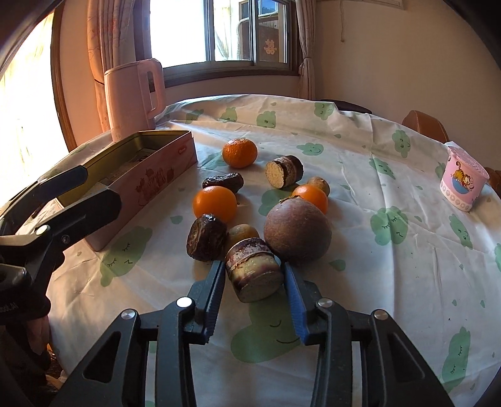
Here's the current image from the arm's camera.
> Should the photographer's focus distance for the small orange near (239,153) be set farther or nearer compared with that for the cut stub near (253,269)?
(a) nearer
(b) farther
(b) farther
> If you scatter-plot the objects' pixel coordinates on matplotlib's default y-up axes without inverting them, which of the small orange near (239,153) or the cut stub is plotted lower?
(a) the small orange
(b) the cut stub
(a) the small orange
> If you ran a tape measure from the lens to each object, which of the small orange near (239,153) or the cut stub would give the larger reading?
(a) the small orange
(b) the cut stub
(a) the small orange
